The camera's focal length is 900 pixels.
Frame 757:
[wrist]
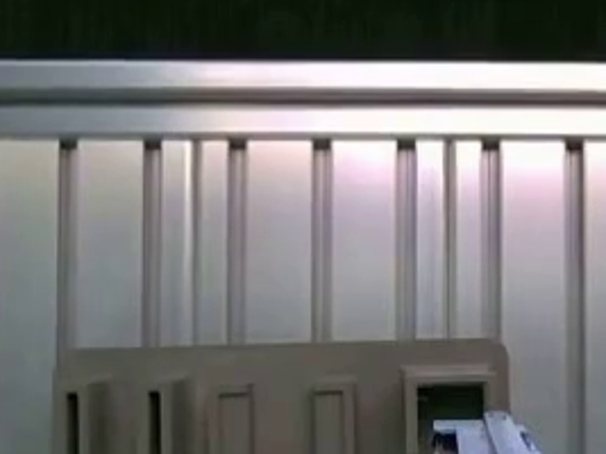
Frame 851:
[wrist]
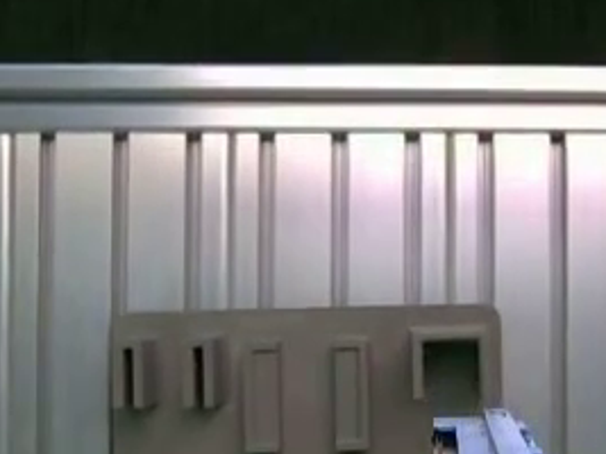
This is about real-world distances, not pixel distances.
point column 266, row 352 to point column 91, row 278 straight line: 4.2 inches.
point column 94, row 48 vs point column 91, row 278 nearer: Point column 91, row 278.
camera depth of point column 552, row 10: 49.8 inches.
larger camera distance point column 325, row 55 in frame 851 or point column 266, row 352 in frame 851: Point column 325, row 55 in frame 851.
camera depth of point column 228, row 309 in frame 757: 16.8 inches.
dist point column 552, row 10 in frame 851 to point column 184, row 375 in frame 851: 38.5 inches.
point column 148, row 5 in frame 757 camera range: 50.4 inches.
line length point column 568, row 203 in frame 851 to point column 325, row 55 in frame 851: 34.1 inches.
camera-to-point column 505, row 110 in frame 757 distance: 16.4 inches.
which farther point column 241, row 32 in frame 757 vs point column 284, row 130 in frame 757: Point column 241, row 32 in frame 757.
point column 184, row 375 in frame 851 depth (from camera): 18.4 inches.
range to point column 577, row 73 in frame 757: 16.3 inches.
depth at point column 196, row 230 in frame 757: 17.0 inches.
